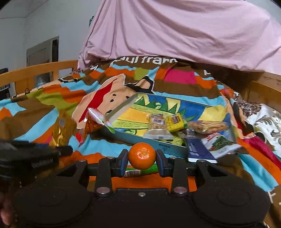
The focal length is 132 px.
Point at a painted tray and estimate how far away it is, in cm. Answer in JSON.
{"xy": [123, 107], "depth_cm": 44.6}
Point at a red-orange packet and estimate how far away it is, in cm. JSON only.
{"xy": [95, 122], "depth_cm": 29.2}
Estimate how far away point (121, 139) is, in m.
0.316
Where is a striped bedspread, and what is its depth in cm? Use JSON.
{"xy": [44, 98], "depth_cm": 36.4}
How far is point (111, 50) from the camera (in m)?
0.841
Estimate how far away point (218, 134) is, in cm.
25.6
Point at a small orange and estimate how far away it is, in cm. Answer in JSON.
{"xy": [142, 156], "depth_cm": 12.9}
